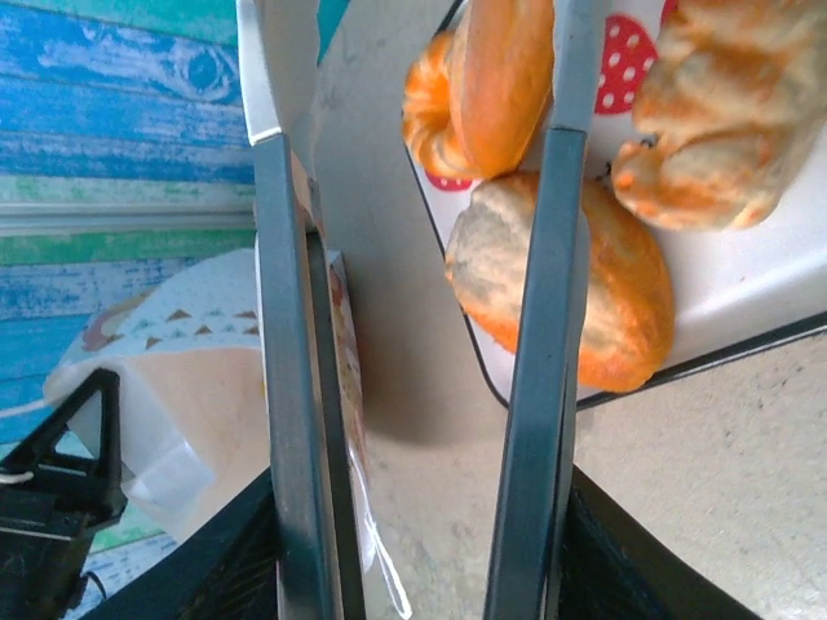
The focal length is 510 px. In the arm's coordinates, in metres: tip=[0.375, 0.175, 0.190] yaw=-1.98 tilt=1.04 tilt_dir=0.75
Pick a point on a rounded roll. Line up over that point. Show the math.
Rounded roll: at (607, 297)
Going straight down, the gripper lands at: (421, 479)
Offset right in the picture ≈ -0.063 m (as if seen from straight overhead; perspective puts the point's pixel right of the landing spot)
Offset up in the picture ≈ 0.019 m
Picture right, in the arm's axes = (cos(yaw), sin(yaw)) = (cos(-1.98), sin(-1.98)) = (-0.398, -0.917)
Picture up, in the arm's axes = (-sin(yaw), cos(yaw)) = (0.917, -0.398)
Move = offset right × picture right + offset up × picture up = -0.063 × (-0.398, -0.917) + 0.019 × (0.917, -0.398) = (0.042, 0.050) m
New position = tip + move = (0.375, 0.175) + (0.042, 0.050) = (0.417, 0.225) m
Distance to move = √(0.042² + 0.050²) = 0.065 m
Lined up before moving (within 0.02 m)? 0.065 ≥ 0.02, so no
